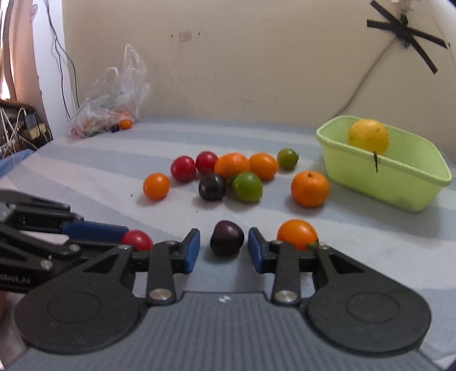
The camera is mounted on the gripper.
the dark purple plum near 227,237, width
I need it in centimeters. Answer: About 2.4 centimetres
Which has the larger distance to the camera, the orange tomato near 297,234 or the yellow fruit near 368,135? Answer: The yellow fruit
